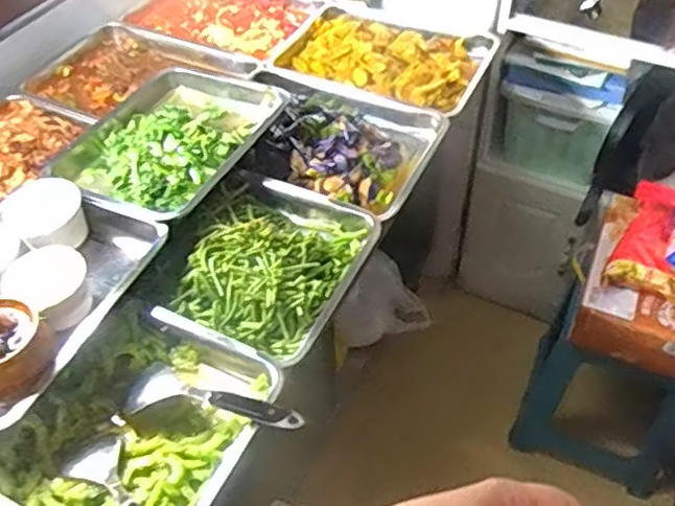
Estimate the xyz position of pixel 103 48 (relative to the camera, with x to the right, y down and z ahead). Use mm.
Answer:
(-465, -407, 1340)

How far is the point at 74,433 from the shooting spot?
2.601 feet

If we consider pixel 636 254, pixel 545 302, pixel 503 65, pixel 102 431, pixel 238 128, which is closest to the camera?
pixel 102 431

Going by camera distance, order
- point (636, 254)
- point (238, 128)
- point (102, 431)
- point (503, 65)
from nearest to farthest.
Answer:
point (102, 431), point (238, 128), point (636, 254), point (503, 65)

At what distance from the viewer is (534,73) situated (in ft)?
4.647

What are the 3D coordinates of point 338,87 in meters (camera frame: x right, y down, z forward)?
(0.001, -0.300, 1.218)

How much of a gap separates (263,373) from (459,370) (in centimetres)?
112.8

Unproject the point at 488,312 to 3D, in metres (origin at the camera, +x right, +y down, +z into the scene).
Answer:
(0.409, 0.160, 1.825)

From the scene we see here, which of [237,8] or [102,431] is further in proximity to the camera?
[237,8]

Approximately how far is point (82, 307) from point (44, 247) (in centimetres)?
10.1

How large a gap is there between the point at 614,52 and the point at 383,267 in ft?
2.103

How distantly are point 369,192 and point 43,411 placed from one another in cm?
55.9

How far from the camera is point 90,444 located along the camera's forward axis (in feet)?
2.584

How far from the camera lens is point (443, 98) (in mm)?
1192

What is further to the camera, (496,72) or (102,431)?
(496,72)

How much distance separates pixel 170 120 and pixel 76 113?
0.244 metres

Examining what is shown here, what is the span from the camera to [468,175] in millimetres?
1632

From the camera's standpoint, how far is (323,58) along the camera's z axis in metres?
1.293

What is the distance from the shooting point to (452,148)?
1.581 m

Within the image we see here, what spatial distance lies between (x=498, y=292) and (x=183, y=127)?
1.041 metres

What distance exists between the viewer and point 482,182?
5.380ft

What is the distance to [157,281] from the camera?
89.9 cm

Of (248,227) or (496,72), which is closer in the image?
(248,227)
